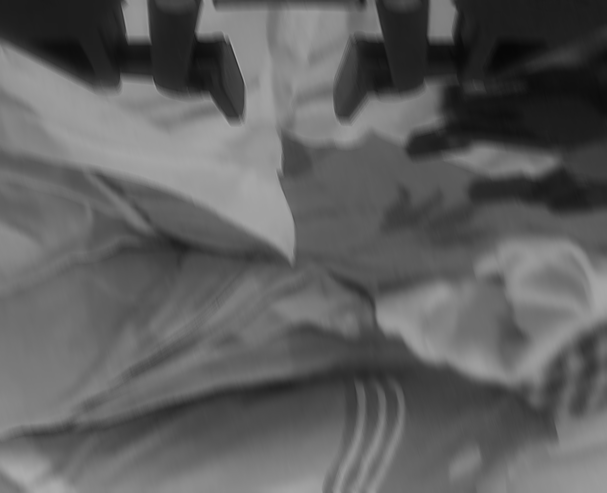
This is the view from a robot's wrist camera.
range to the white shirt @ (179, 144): 26.9 cm
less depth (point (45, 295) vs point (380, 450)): point (45, 295)
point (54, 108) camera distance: 24.9 cm
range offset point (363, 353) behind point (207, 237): 6.4 cm
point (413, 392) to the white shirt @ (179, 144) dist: 37.2 cm
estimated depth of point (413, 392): 43.0 cm
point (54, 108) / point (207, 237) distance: 19.5 cm
